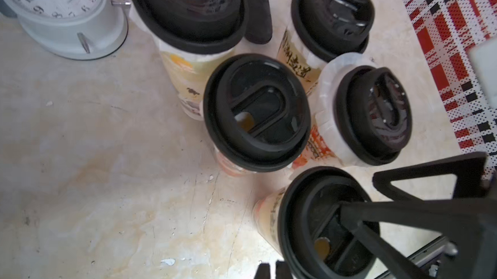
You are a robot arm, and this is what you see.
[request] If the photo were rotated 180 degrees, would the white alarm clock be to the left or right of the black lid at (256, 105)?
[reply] right
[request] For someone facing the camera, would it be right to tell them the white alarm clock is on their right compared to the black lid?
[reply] yes
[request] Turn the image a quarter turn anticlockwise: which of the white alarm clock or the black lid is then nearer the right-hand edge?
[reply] the black lid
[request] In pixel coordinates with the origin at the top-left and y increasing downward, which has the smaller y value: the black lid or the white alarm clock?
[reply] the white alarm clock
